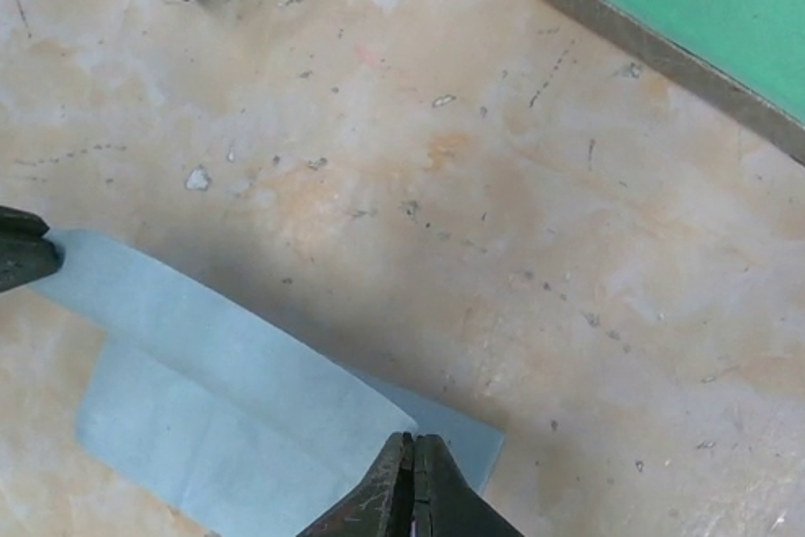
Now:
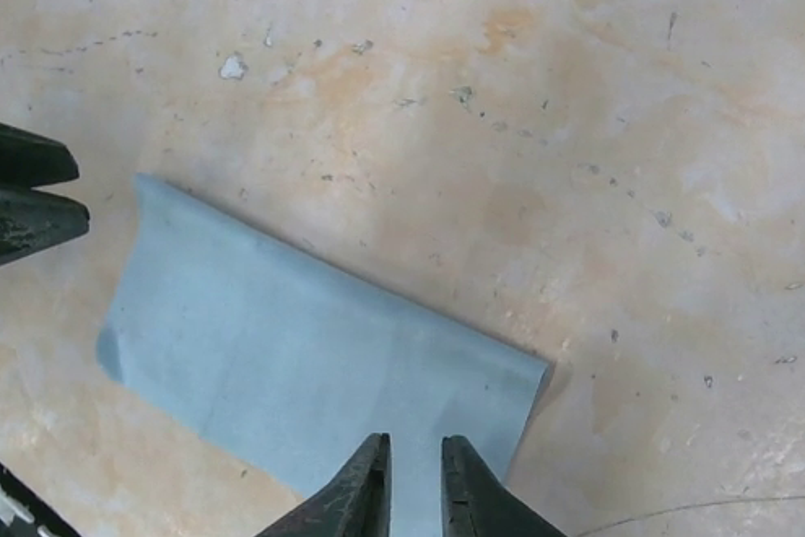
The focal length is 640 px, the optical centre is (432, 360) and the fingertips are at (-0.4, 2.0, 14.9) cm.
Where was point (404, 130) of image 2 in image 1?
[357, 239]
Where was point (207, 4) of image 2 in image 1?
[173, 122]
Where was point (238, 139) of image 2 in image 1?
[203, 245]
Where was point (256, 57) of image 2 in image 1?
[219, 171]
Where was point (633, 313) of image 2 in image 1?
[569, 405]
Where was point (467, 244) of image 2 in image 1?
[418, 343]
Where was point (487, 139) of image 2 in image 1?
[432, 247]
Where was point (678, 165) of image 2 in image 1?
[603, 271]
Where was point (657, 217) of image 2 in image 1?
[587, 318]
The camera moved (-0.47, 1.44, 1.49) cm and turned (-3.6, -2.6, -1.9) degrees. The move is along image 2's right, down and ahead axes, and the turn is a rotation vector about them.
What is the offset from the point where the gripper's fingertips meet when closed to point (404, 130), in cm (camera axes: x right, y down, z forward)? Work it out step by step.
Match in image 1: (357, 239)
Lens distortion: small
With the camera's turn undone = (357, 239) rotated by (3.6, 2.6, 1.9) degrees = (390, 195)
Parallax in y = 195 - 130 = 65 px
Pixels from centre = 195 - 360 = -165 px
Depth = (focal length * move down - pixels from centre * move ahead) / parallax = (640 * 1.44 - (-165) * 1.49) / 65 = (921.6 - (-245.85)) / 65 = 1167.45 / 65 = 18.0 cm
Right of the camera = (x - centre x) * depth / focal length = (404 - 432) * 18.0 / 640 = -0.8 cm
Down from the camera = (y - centre y) * depth / focal length = (130 - 360) * 18.0 / 640 = -6.5 cm
From the fingertips = (right, down, depth) - fingertips = (-0.8, -6.5, 18.0) - (-0.4, 2.0, 14.9) = (-0.4, -8.5, 3.1) cm
Between the fingers? no
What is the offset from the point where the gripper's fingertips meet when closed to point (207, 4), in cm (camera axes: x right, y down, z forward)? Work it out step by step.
Match in image 1: (173, 122)
Lens distortion: small
With the camera's turn undone = (173, 122) rotated by (3.6, 2.6, 1.9) degrees = (209, 71)
Parallax in y = 71 - 4 = 67 px
Pixels from centre = 71 - 360 = -289 px
Depth = (focal length * move down - pixels from centre * move ahead) / parallax = (640 * 1.44 - (-289) * 1.49) / 67 = (921.6 - (-430.61)) / 67 = 1352.21 / 67 = 20.2 cm
Right of the camera ≈ -7.2 cm
Down from the camera ≈ -11.4 cm
From the fingertips = (right, down, depth) - fingertips = (-7.2, -11.4, 20.2) - (-0.4, 2.0, 14.9) = (-6.8, -13.4, 5.3) cm
Between the fingers? no
